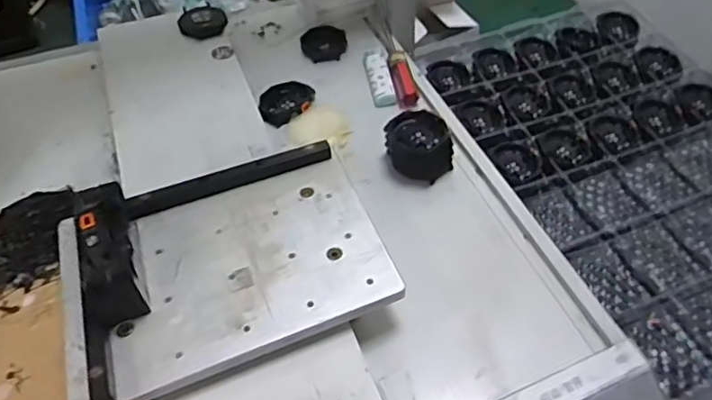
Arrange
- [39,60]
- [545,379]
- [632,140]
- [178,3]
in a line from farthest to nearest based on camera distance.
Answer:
[178,3], [39,60], [632,140], [545,379]

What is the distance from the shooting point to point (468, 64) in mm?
631

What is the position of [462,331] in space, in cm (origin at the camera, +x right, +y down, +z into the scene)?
(7.3, 8.9, 39.1)

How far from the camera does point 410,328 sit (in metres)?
0.39

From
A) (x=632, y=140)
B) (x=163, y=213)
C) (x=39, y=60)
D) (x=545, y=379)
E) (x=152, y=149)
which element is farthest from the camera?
(x=39, y=60)

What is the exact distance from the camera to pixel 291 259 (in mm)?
387

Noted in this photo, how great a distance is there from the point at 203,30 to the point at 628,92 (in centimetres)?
45.6

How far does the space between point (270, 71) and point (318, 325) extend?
0.31 m

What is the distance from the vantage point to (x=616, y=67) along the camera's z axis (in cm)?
62.4

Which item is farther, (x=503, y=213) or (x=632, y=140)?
(x=632, y=140)

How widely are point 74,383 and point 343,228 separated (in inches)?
7.02

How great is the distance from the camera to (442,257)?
42.3 centimetres

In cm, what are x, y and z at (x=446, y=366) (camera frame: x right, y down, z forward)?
(5.9, 10.7, 37.5)

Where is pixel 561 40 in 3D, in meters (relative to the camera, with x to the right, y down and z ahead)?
(0.237, -0.183, 0.634)

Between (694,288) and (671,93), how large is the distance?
0.24 metres

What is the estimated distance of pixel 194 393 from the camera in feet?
1.14

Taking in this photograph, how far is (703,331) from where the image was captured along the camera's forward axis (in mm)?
419

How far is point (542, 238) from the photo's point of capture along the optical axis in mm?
435

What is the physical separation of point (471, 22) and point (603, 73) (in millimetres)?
227

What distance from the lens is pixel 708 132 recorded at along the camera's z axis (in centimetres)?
54.7

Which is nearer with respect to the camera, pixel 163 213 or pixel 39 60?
pixel 163 213

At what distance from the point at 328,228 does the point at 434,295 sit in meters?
0.09

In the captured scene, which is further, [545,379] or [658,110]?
[658,110]
